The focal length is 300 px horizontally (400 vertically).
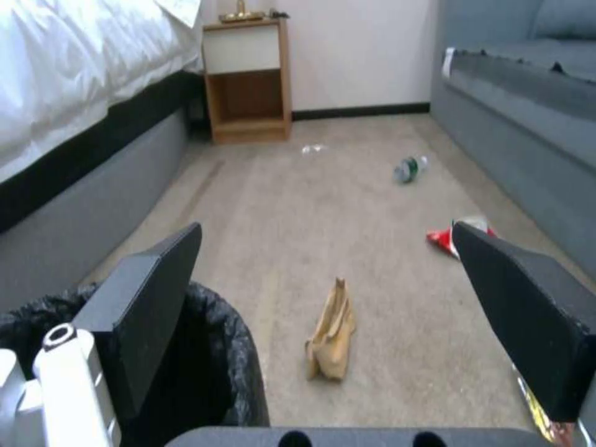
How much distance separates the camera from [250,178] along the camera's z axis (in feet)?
4.147

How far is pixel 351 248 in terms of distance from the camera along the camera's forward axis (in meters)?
0.846

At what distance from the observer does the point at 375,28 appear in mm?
1695

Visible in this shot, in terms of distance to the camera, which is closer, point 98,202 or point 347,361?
point 347,361

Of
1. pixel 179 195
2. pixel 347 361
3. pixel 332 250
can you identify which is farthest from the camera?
pixel 179 195

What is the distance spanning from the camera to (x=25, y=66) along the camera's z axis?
595 mm

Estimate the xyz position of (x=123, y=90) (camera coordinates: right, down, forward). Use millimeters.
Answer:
(-541, -310, 925)

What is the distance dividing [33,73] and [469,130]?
54.92 inches

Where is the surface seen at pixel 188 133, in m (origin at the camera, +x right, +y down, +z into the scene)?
(-0.613, -0.378, 1.667)

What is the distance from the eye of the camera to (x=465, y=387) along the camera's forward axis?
20.20 inches

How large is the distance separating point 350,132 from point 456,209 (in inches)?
31.26

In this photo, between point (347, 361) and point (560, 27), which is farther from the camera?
point (560, 27)

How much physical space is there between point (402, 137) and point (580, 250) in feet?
3.016

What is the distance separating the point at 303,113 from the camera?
74.22 inches

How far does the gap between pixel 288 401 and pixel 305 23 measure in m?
1.610

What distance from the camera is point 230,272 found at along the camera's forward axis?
31.45 inches

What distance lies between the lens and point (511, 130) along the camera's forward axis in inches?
36.82

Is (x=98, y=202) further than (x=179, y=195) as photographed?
No

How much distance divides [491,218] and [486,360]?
0.479m

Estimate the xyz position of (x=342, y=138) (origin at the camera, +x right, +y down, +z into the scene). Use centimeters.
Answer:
(22.0, -34.1, 158.1)

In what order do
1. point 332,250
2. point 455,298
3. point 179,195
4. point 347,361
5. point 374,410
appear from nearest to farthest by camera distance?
point 374,410
point 347,361
point 455,298
point 332,250
point 179,195

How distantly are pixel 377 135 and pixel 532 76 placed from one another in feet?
2.555

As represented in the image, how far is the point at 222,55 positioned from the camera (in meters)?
1.471
